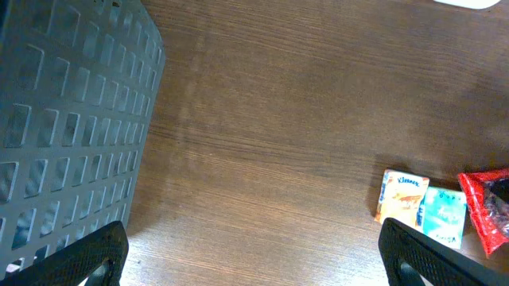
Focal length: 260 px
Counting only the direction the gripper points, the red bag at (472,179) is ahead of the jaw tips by 217 mm.
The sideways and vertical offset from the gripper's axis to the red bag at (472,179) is 293 mm right and 123 mm down.
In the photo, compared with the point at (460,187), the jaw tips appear lower.
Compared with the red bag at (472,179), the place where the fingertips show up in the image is lower.
